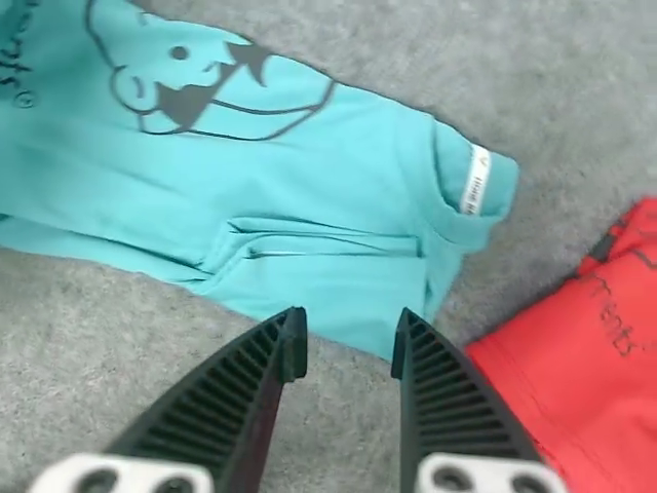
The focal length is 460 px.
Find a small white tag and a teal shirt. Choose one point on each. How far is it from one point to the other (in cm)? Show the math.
Small white tag: at (479, 166), depth ≈ 26.8 cm
Teal shirt: at (177, 153), depth ≈ 25.6 cm
Gap across the image ≈ 17.1 cm
Depth gap = 26.8 − 25.6 = 1.2 cm
Distance = √(gap across the image² + depth gap²) = √(17.1² + 1.2²) = 17.1 cm
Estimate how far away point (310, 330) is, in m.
0.27
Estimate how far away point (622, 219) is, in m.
0.30
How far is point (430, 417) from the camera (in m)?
0.09
